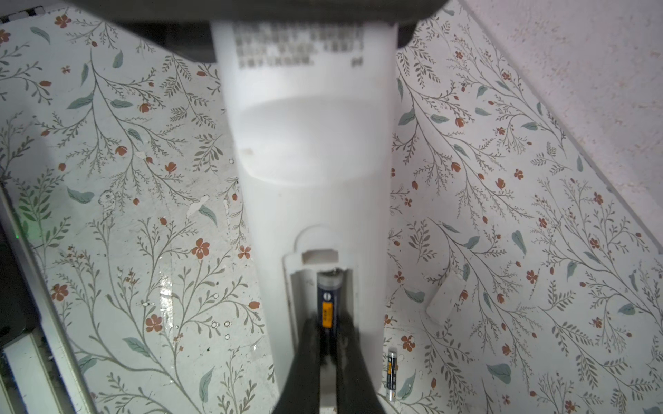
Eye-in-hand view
1. Check if the small white rectangular cover at (445, 298) is closer to camera than the point at (584, 160).
A) Yes B) No
A
2. Please report the distance between the lens and the long white plastic remote control at (309, 150).
A) 14cm B) 6cm
B
3. Less than 16cm from the camera: is that where the point at (98, 89) is?
A) No B) Yes
A
4. I'm checking: the point at (86, 346) further than 40cm from the camera?
A) No B) Yes
A
